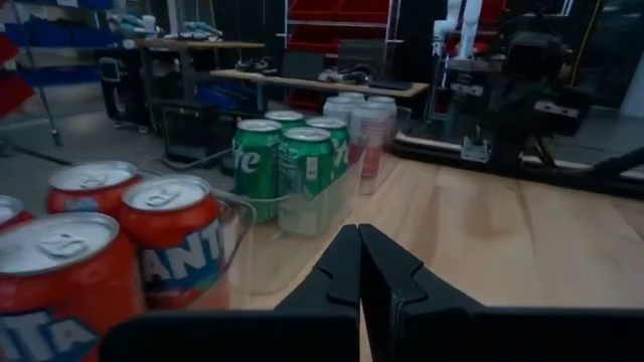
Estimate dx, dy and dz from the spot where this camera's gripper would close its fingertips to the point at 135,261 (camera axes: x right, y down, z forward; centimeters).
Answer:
(-11.9, 2.5, 7.6)

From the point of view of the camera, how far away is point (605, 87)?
157.98 inches

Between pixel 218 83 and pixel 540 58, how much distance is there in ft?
11.486

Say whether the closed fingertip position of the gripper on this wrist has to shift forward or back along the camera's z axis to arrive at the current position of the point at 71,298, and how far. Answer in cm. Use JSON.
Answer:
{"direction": "forward", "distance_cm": 4.2}

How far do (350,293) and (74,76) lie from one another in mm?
5060

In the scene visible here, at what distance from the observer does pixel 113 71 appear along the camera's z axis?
3.610 metres

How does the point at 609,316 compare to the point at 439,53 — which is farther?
the point at 439,53

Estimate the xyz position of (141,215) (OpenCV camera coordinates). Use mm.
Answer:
(-113, 19, 199)

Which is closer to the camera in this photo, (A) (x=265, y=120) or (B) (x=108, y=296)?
(B) (x=108, y=296)

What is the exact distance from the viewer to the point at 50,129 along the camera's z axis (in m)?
3.496

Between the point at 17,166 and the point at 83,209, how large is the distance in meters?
3.565

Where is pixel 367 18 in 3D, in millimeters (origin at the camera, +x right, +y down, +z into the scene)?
(419, -1611, 3147)

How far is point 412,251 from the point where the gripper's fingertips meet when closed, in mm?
301

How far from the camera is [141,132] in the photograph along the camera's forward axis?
3879mm

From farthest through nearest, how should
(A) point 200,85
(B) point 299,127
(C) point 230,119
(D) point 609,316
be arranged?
(A) point 200,85 > (C) point 230,119 > (B) point 299,127 > (D) point 609,316

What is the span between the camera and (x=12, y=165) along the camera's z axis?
2.787m

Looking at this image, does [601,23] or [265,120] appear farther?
[601,23]

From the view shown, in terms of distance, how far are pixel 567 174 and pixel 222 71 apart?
3.082 m

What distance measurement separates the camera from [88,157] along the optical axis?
3054 mm

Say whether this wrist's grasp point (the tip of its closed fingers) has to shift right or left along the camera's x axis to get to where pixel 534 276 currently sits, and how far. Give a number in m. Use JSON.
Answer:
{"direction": "right", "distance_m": 0.221}

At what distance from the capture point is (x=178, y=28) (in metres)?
4.046

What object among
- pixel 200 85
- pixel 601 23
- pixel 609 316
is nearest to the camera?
pixel 609 316

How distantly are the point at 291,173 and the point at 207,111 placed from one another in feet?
9.072

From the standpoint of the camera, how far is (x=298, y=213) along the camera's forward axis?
1.249 feet

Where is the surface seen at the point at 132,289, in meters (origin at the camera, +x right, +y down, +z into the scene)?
(-0.107, 0.058, 0.179)

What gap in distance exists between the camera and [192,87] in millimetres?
3474

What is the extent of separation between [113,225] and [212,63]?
3845 millimetres
